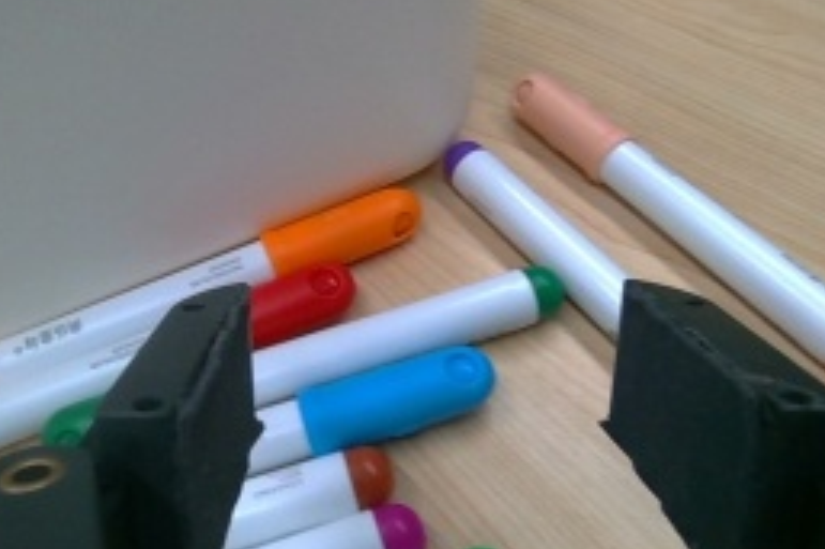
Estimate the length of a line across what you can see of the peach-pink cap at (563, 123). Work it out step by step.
Physical size ≈ 1.7 cm
Edge pixels: (549, 142), (582, 99)
Size in pixels = √((582 - 549)² + (142 - 99)²) = 54 px
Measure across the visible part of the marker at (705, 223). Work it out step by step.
Physical size ≈ 1.4 cm
Edge pixels: (687, 247), (719, 207)
Size in pixels = √((719 - 687)² + (247 - 207)²) = 51 px
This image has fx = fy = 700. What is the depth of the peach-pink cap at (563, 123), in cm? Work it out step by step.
Distance = focal length · physical size / size in pixels = 700 · 1.7 / 54 = 22.0 cm
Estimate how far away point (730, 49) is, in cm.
25.4
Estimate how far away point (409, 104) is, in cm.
18.9
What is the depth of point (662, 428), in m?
0.09
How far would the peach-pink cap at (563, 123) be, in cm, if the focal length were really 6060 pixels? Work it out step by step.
Distance = focal length · physical size / size in pixels = 6060 · 1.7 / 54 = 190.8 cm
